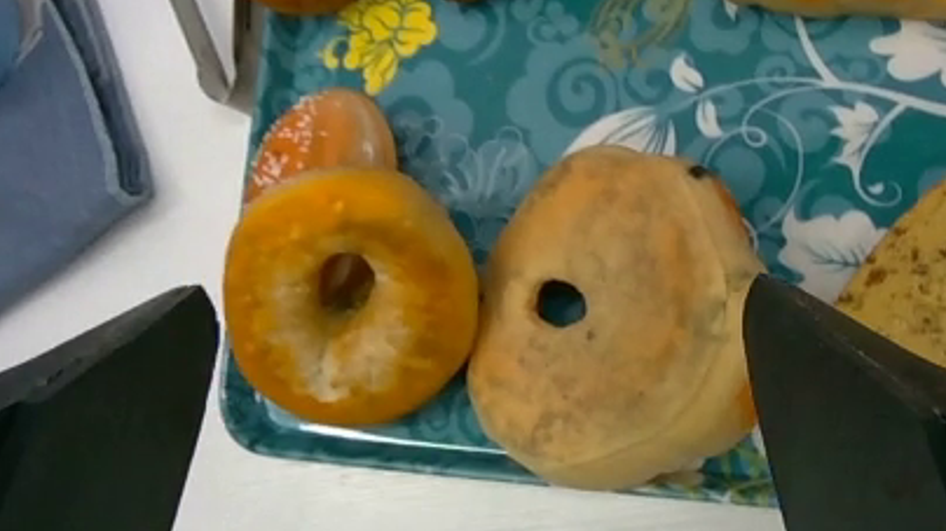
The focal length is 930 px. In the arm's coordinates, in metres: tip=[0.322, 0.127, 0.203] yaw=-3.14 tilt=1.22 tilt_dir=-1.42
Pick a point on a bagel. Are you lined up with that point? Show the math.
Bagel: at (628, 391)
Spot straight below the gripper: (660, 384)
Error right in the picture: about -0.010 m
Error up in the picture: about -0.002 m
Picture right, in the arm's axes = (cos(yaw), sin(yaw)) = (cos(-3.14), sin(-3.14)) = (-1.000, -0.002)
Picture up, in the arm's axes = (-sin(yaw), cos(yaw)) = (0.002, -1.000)
Move = error right * picture right + error up * picture up = -0.010 * (-1.000, -0.002) + (-0.002) * (0.002, -1.000) = (0.010, 0.002) m
Target = tip + move = (0.322, 0.127) + (0.010, 0.002) = (0.332, 0.129) m
Length of the move = sqrt(0.010^2 + 0.002^2) = 0.010 m
Lined up (within 0.02 m)? 0.010 < 0.02, so yes
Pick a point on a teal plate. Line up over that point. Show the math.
Teal plate: at (830, 120)
Spot straight below the gripper: (660, 384)
Error right in the picture: about 0.051 m
Error up in the picture: about 0.089 m
Picture right, in the arm's axes = (cos(yaw), sin(yaw)) = (cos(-3.14), sin(-3.14)) = (-1.000, -0.002)
Picture up, in the arm's axes = (-sin(yaw), cos(yaw)) = (0.002, -1.000)
Move = error right * picture right + error up * picture up = 0.051 * (-1.000, -0.002) + 0.089 * (0.002, -1.000) = (-0.051, -0.089) m
Target = tip + move = (0.322, 0.127) + (-0.051, -0.089) = (0.271, 0.038) m
Length of the move = sqrt((-0.051)^2 + (-0.089)^2) = 0.103 m
Lined up to begin with (within 0.02 m)? 0.103 >= 0.02, so no
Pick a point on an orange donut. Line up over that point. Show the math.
Orange donut: at (347, 354)
Spot straight below the gripper: (660, 384)
Error right in the picture: about -0.109 m
Error up in the picture: about 0.016 m
Picture right, in the arm's axes = (cos(yaw), sin(yaw)) = (cos(-3.14), sin(-3.14)) = (-1.000, -0.002)
Picture up, in the arm's axes = (-sin(yaw), cos(yaw)) = (0.002, -1.000)
Move = error right * picture right + error up * picture up = -0.109 * (-1.000, -0.002) + 0.016 * (0.002, -1.000) = (0.109, -0.016) m
Target = tip + move = (0.322, 0.127) + (0.109, -0.016) = (0.431, 0.111) m
Length of the move = sqrt(0.109^2 + (-0.016)^2) = 0.110 m
Lined up to begin with (within 0.02 m)? 0.110 >= 0.02, so no
